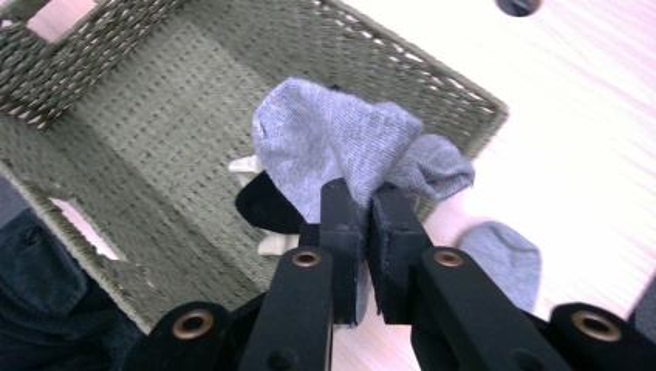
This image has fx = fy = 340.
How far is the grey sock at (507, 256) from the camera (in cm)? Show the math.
Physical size ≈ 7.4 cm
Opposite edges: (477, 225), (537, 287)
Size in the image = √((537 - 477)² + (287 - 225)²) = 86 px
Distance = focal length × physical size / size in the image = 340 × 7.4 / 86 = 29.3 cm
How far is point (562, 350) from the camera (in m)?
0.058
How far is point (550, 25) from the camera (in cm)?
36.0
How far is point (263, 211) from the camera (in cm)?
29.6
